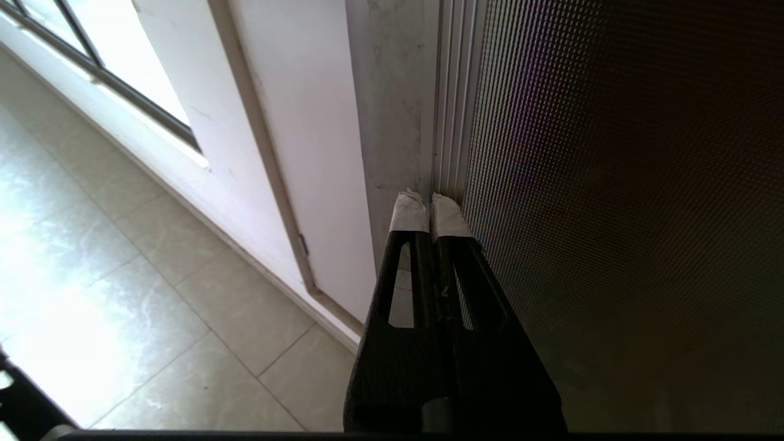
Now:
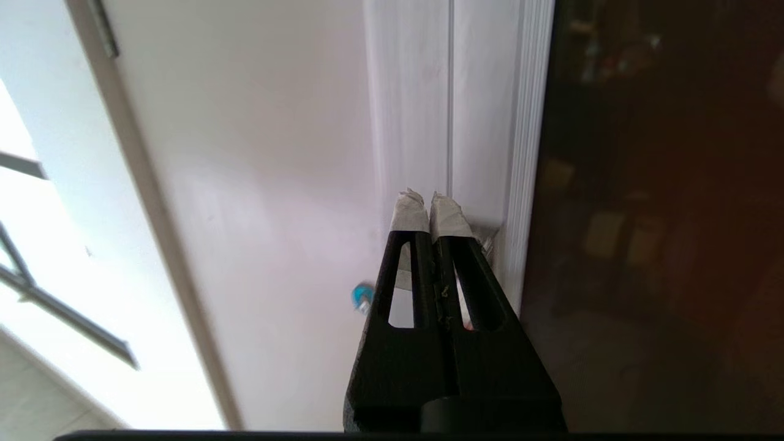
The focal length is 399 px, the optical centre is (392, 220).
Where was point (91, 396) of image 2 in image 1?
[165, 178]
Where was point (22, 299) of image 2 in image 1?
[92, 81]
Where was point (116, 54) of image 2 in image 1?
out of view
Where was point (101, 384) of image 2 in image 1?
[171, 164]
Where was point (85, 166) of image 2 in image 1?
out of view
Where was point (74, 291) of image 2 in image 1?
[136, 71]
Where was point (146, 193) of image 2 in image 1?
out of view
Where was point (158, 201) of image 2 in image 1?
out of view
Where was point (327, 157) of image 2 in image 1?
out of view
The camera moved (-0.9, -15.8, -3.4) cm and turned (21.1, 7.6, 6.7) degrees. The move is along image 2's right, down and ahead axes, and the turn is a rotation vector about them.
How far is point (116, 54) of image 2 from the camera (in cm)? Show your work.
In image 1: out of view, so can't triangulate
Depth by eye ≈ 61.8 cm
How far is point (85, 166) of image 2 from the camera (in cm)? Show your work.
In image 1: out of view, so can't triangulate
Depth by eye ≈ 79.6 cm
